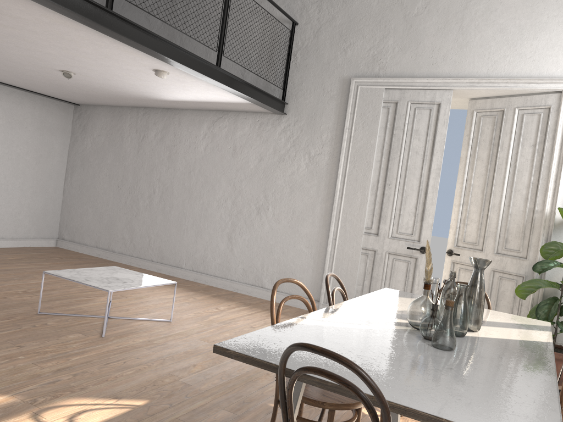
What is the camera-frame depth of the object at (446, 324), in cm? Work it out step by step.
Opposite edges: (448, 299), (442, 350)
Physical size across the view ≈ 22.3 cm
Size in the image = √((448 - 442)² + (350 - 299)²) = 51 px
Focal length ≈ 490 px
Distance from the camera = focal length · physical size / size in the image = 490 · 22.3 / 51 = 214.3 cm
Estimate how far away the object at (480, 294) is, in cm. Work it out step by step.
Opposite edges: (480, 258), (471, 331)
Physical size across the view ≈ 39.0 cm
Size in the image = √((480 - 471)² + (331 - 258)²) = 74 px
Distance from the camera = focal length · physical size / size in the image = 490 · 39.0 / 74 = 258.2 cm
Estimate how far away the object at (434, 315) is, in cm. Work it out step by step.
Opposite edges: (446, 281), (422, 336)
Physical size across the view ≈ 27.6 cm
Size in the image = √((446 - 422)² + (336 - 281)²) = 60 px
Distance from the camera = focal length · physical size / size in the image = 490 · 27.6 / 60 = 225.4 cm
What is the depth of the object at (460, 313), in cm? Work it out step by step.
Opposite edges: (461, 282), (460, 337)
Physical size across the view ≈ 27.2 cm
Size in the image = √((461 - 460)² + (337 - 282)²) = 55 px
Distance from the camera = focal length · physical size / size in the image = 490 · 27.2 / 55 = 242.3 cm
